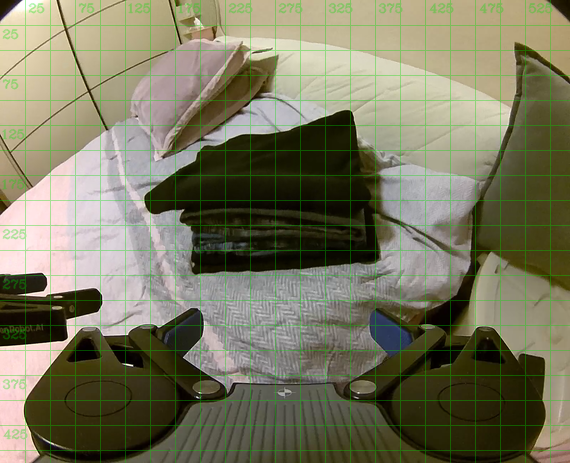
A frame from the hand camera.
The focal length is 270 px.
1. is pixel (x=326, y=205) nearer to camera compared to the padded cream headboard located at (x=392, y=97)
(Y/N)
Y
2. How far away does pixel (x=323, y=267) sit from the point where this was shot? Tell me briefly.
That's 44.6 cm.
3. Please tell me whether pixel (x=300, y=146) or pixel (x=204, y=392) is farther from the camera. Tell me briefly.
Pixel (x=300, y=146), it's more distant.
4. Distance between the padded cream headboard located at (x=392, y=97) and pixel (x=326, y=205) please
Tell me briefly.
Just about 35.5 cm.
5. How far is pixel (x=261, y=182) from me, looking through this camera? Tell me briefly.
It's about 39.8 cm away.
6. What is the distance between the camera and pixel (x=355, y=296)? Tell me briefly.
The camera is 38.6 cm from pixel (x=355, y=296).
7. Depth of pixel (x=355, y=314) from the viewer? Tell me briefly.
Looks like 38.5 cm.
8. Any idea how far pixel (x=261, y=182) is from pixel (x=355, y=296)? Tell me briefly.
Straight line: 22.3 cm.
